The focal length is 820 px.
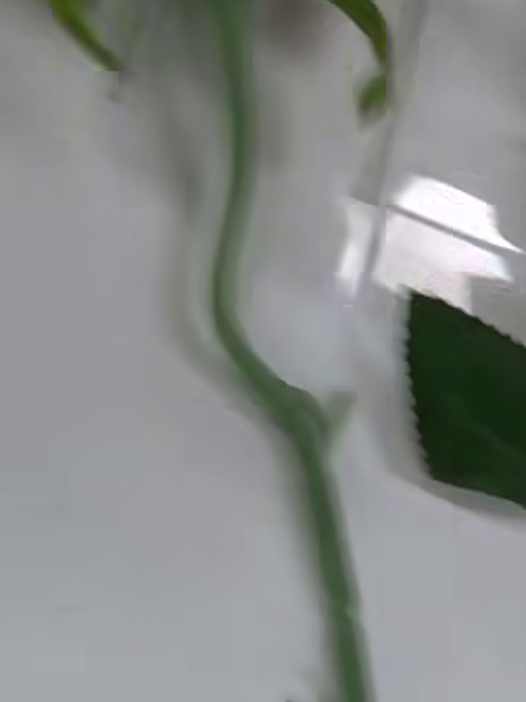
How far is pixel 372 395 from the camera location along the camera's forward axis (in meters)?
0.163

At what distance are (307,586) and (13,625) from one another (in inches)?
2.17

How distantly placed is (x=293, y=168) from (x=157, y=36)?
34 millimetres

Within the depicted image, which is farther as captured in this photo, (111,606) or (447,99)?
(447,99)

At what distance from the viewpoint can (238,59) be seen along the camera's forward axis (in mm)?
159

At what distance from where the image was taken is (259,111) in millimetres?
164

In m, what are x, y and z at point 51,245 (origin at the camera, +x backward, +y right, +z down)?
(-0.150, -0.037, -0.018)

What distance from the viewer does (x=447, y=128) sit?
0.174 m

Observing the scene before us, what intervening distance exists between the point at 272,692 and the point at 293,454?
46 millimetres

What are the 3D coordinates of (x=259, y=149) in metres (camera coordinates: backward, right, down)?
(-0.163, -0.001, -0.038)

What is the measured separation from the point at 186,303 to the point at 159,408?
20mm

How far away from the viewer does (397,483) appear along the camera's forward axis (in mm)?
163

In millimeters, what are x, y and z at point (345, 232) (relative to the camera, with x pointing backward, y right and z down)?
(-165, 16, -23)

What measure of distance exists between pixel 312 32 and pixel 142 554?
0.344 feet

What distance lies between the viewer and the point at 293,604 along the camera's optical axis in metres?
0.154

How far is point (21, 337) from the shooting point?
14.6cm

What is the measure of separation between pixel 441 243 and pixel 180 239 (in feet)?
0.175

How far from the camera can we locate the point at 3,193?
0.486ft

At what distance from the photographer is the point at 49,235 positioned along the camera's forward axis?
15.0cm
